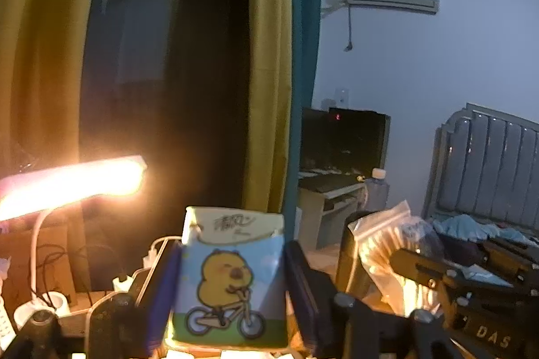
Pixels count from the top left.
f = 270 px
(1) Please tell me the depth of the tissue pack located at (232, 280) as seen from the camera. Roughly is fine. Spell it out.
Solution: One hundred two millimetres
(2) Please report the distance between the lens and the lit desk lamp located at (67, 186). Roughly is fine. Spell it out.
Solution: One hundred seventy-seven millimetres
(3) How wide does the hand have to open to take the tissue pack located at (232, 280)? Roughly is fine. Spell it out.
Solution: Forty-two millimetres
